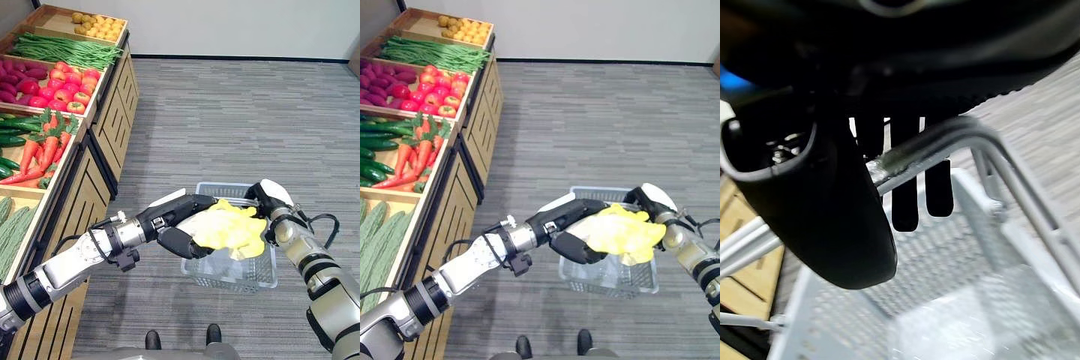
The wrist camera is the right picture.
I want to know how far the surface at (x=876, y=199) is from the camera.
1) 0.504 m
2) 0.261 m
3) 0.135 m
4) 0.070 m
4)
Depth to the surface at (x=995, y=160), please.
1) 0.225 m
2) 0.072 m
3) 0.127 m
3)
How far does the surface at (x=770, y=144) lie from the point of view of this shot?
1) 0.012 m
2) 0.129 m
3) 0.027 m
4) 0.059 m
4)
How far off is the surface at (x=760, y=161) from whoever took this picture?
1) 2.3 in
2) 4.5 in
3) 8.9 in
1)
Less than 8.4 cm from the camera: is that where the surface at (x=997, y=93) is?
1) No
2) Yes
2)
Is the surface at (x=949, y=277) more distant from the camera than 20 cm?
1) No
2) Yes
2)
